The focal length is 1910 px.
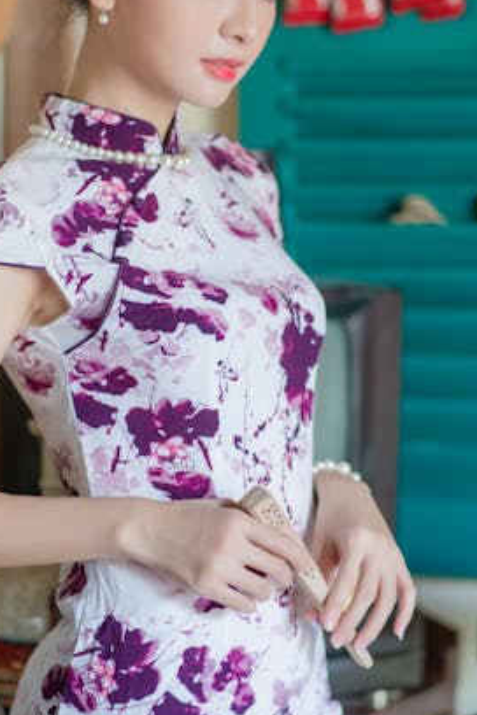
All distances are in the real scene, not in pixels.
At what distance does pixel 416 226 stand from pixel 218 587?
157cm

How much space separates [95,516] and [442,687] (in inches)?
51.5

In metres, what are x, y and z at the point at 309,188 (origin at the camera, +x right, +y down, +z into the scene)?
(0.11, -0.27, 3.02)

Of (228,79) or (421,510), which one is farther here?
(421,510)

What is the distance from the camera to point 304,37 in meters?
3.00

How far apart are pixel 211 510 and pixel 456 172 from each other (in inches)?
61.7

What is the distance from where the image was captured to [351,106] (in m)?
2.97

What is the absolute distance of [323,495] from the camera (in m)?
1.69

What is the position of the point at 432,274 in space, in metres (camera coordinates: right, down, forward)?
(0.30, -0.13, 2.94)

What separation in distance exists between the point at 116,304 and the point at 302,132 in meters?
1.53

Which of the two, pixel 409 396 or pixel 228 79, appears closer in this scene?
pixel 228 79

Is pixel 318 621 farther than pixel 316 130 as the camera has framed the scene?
No

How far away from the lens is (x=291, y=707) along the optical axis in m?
1.61

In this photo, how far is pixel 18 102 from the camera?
2.69m

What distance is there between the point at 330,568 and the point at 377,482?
37.1 inches

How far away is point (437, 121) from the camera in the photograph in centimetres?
295

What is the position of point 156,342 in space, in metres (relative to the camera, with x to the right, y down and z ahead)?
(-0.07, -0.01, 1.54)

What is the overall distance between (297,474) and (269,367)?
0.11m

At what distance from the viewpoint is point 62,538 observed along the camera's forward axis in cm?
147

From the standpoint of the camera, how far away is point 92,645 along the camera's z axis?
156 centimetres

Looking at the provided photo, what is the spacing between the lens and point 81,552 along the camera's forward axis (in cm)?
148
